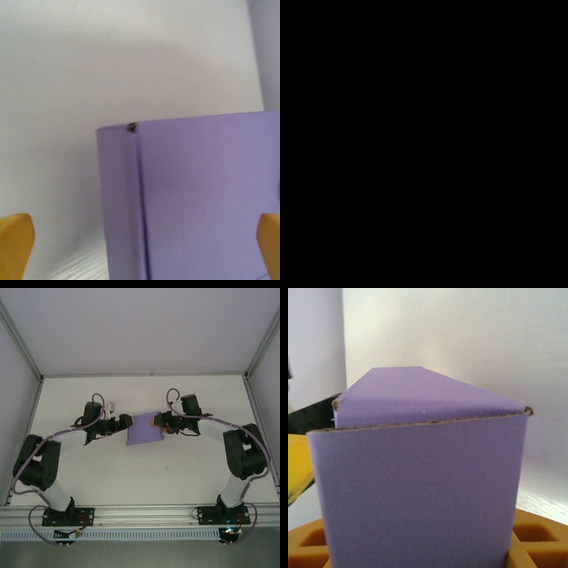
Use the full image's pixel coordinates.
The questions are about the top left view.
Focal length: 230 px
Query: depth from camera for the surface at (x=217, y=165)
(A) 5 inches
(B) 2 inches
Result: A
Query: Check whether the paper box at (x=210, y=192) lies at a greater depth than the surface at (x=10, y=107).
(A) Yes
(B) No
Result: B
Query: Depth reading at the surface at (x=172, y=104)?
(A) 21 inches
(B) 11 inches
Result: B
